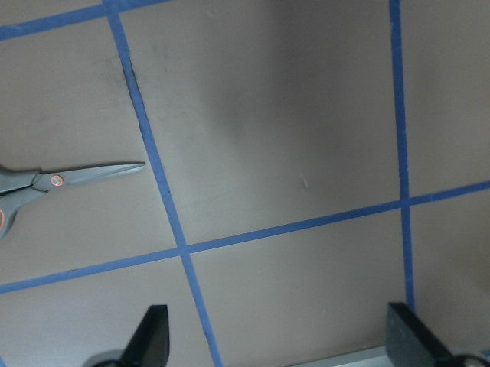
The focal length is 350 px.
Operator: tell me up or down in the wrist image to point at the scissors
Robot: up
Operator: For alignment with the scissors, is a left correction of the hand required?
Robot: Yes
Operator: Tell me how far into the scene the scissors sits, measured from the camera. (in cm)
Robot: 33.2
